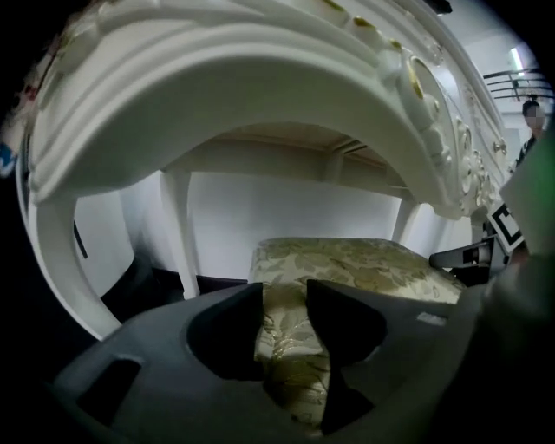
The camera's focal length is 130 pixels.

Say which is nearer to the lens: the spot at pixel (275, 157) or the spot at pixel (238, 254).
The spot at pixel (275, 157)
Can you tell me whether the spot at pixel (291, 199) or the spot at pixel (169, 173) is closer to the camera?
The spot at pixel (169, 173)
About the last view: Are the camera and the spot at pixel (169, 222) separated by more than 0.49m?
No
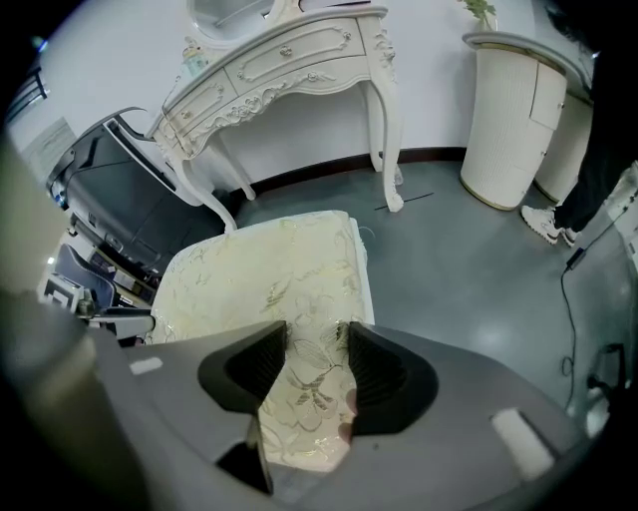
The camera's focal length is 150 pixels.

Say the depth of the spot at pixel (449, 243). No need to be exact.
~0.51m
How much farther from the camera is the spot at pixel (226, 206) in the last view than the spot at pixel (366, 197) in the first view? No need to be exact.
0.52m
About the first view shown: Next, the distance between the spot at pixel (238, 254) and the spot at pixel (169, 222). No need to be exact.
~0.28m
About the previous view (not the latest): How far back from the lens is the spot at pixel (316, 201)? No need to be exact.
~0.48m
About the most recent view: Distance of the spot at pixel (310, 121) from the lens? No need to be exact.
~0.70m
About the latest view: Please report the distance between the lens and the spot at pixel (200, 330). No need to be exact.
~0.12m
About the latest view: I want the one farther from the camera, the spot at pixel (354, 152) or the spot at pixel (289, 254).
The spot at pixel (354, 152)
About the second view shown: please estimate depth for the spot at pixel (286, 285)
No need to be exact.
~0.11m
